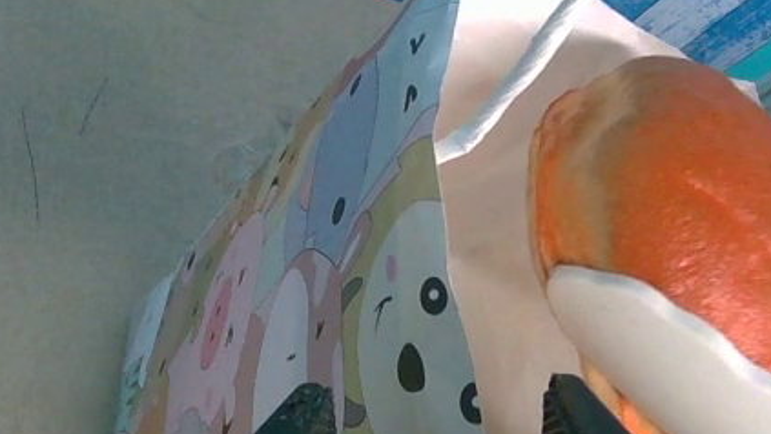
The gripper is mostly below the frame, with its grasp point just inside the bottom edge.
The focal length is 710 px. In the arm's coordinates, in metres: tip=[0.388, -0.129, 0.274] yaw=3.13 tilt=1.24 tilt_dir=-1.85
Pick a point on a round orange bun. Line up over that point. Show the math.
Round orange bun: at (669, 185)
Where the gripper would land: (429, 420)
Gap right in the picture ~ 0.043 m
Gap up in the picture ~ 0.049 m
Picture right, in the arm's axes = (cos(yaw), sin(yaw)) = (cos(3.13), sin(3.13)) = (-1.000, 0.012)
Picture up, in the arm's axes = (-sin(yaw), cos(yaw)) = (-0.012, -1.000)
Move = gap right * picture right + gap up * picture up = 0.043 * (-1.000, 0.012) + 0.049 * (-0.012, -1.000) = (-0.044, -0.048) m
New position = tip + move = (0.388, -0.129) + (-0.044, -0.048) = (0.344, -0.177) m
Distance to move = sqrt((-0.044)**2 + (-0.048)**2) = 0.065 m
Lined up to begin with (within 0.02 m)? 0.065 >= 0.02, so no
